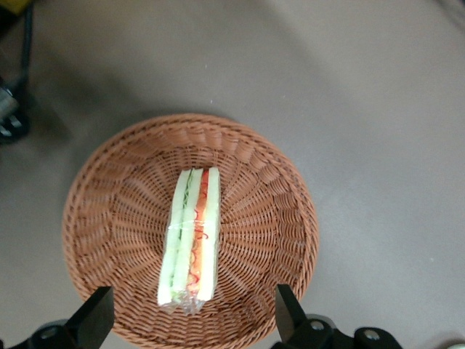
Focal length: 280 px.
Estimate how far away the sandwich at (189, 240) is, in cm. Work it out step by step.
Physical size: about 15.3 cm
Endpoints: (185, 311), (194, 168)
Apparent size = sqrt((194 - 185)^2 + (311 - 168)^2) = 143 px
Distance = focal length * physical size / apparent size = 280 * 15.3 / 143 = 30.0 cm
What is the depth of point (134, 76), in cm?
34.5
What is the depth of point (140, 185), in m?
0.349
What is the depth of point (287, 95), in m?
0.352
